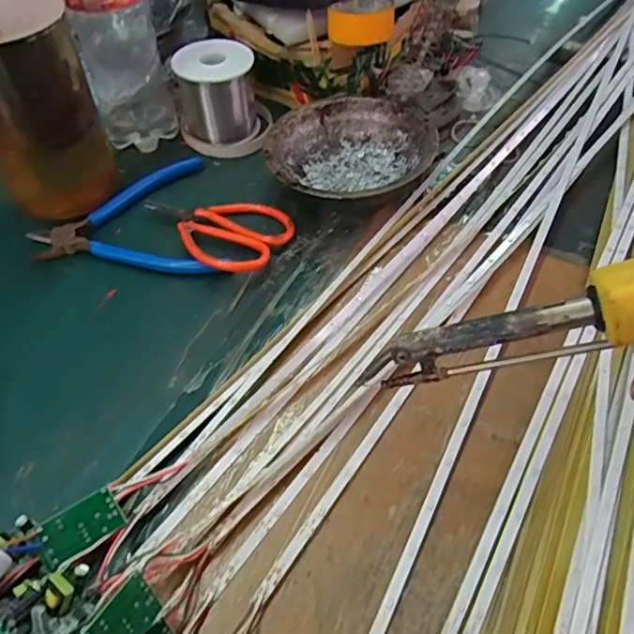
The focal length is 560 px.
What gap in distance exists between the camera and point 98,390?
33.9cm

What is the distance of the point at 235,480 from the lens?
29.3cm

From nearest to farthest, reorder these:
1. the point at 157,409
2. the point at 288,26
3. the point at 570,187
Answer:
the point at 157,409, the point at 570,187, the point at 288,26

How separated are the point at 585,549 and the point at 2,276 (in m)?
0.390

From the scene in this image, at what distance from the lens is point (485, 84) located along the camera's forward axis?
1.708 feet

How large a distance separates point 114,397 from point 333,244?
184mm

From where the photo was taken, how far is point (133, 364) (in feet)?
1.142

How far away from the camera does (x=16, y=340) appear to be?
35.9cm

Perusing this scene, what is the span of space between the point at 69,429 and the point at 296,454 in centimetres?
13.5

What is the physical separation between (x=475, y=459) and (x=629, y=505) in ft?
0.242

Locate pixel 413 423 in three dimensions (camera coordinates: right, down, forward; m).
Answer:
(0.054, 0.059, 0.315)

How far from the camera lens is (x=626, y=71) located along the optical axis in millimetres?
528

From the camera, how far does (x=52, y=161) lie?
0.417 metres

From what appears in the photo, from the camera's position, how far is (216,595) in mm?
257

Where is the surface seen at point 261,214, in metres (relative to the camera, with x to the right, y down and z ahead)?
(-0.042, -0.078, 0.429)

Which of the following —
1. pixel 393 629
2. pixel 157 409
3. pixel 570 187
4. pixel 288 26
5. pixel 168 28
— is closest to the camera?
pixel 393 629

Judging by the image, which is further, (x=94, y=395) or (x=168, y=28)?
(x=168, y=28)

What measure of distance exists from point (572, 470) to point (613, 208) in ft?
0.689

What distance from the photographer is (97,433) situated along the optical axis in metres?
0.322

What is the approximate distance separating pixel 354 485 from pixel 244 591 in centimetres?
7.3

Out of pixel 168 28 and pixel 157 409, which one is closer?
pixel 157 409

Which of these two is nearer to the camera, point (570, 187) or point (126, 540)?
point (126, 540)

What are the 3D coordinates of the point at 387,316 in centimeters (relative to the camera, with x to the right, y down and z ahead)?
(4.6, 0.0, 37.0)
